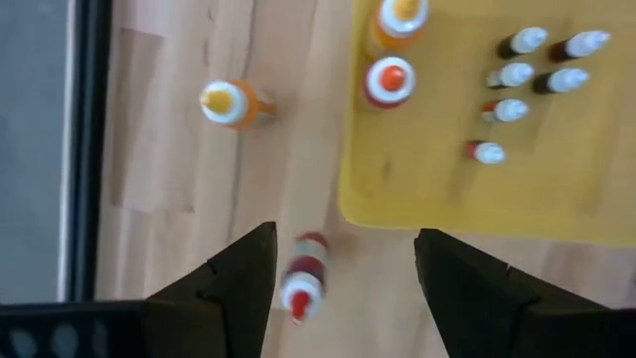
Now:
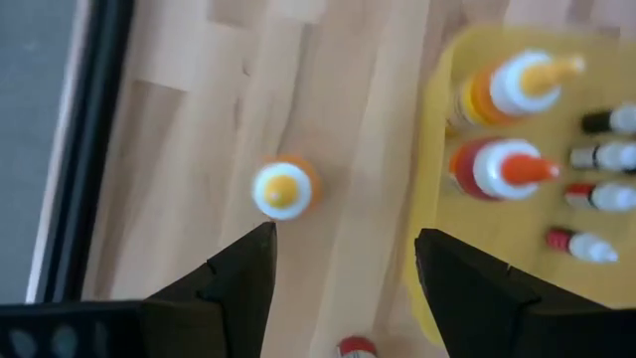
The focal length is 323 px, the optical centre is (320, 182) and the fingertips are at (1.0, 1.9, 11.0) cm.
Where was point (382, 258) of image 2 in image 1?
[328, 169]
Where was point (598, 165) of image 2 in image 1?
[501, 83]
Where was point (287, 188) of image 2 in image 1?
[225, 101]
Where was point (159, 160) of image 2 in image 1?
[147, 95]
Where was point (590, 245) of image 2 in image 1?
[486, 150]
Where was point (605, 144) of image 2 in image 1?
[506, 65]
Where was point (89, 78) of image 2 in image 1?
[85, 27]
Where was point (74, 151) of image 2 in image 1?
[80, 97]
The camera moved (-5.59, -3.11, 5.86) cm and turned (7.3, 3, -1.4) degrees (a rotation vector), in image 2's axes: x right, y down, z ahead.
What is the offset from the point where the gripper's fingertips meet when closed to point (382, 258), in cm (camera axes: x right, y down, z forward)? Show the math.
Match in image 1: (328, 169)
Lens distortion: small
Corrected for the turn = (328, 169) rotated by (-7.3, -3, 1.4) degrees = (311, 210)
Parallax in x = 311 - 382 = -71 px
Pixels from centre = 311 - 320 = -9 px
Depth = (focal length · move right - pixels from centre · move ahead) / parallax = (323 · (-5.59) - (-9) · 5.86) / (-71) = (-1805.57 - (-52.74)) / (-71) = -1752.83 / (-71) = 24.7 cm
Right of the camera = (x - centre x) · depth / focal length = (382 - 320) · 24.7 / 323 = 4.7 cm
Down from the camera = (y - centre y) · depth / focal length = (258 - 182) · 24.7 / 323 = 5.8 cm
From the fingertips = (right, down, depth) - fingertips = (4.7, 5.8, 24.7) - (1.0, 1.9, 11.0) = (3.7, 3.9, 13.7) cm
Is that point where the fingertips would close? no
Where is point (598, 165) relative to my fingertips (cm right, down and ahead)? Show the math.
Match in image 1: (501, 83)
Lens distortion: small
Corrected for the turn = (501, 83) rotated by (-7.3, -3, 1.4) degrees = (476, 133)
Parallax in x = 476 - 598 = -122 px
Pixels from centre = 476 - 320 = 156 px
Depth = (focal length · move right - pixels from centre · move ahead) / parallax = (323 · (-5.59) - 156 · 5.86) / (-122) = (-1805.57 - 914.16) / (-122) = -2719.73 / (-122) = 22.3 cm
Right of the camera ≈ 19.5 cm
Down from the camera ≈ -1.2 cm
From the fingertips = (right, down, depth) - fingertips = (19.5, -1.2, 22.3) - (1.0, 1.9, 11.0) = (18.5, -3.1, 11.3) cm
Is that point where the fingertips would close? no
